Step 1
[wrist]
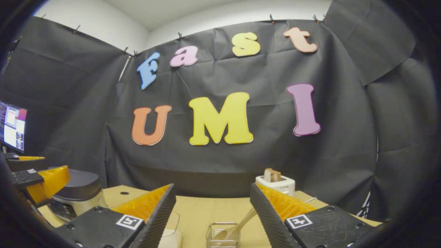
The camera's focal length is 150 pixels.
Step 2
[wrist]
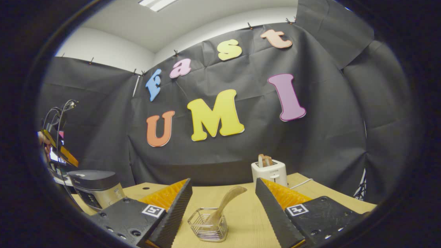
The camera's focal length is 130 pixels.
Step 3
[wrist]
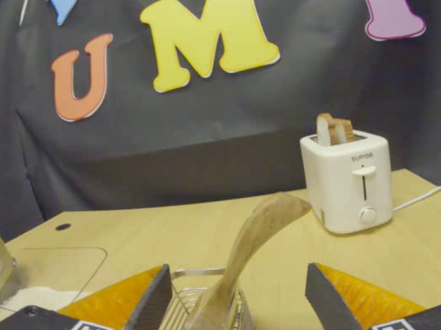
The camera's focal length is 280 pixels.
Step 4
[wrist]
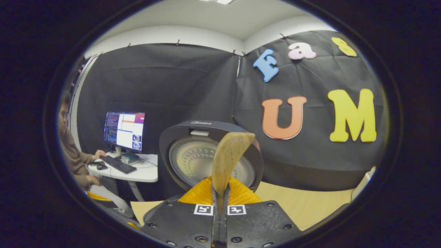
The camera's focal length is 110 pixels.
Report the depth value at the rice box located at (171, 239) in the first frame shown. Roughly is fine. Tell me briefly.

11 inches from the camera.

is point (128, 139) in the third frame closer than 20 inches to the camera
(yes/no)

no

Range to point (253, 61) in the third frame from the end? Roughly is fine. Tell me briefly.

Approximately 30 inches.

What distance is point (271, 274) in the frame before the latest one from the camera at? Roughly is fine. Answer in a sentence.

I'd estimate 14 inches.

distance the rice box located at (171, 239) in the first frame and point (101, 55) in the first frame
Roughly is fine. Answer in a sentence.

My estimate is 65 inches.

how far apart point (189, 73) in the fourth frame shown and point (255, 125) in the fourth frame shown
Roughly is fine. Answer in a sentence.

It's about 32 inches.

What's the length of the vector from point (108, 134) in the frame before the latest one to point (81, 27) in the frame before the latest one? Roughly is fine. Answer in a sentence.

They're about 20 inches apart.

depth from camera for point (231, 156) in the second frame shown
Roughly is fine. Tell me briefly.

28 inches.

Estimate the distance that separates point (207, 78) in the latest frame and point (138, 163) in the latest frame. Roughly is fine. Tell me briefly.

Roughly 39 inches.

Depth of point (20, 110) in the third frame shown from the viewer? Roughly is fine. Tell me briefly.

Depth: 38 inches.

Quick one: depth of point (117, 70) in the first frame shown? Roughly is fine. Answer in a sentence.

It's about 46 inches away.

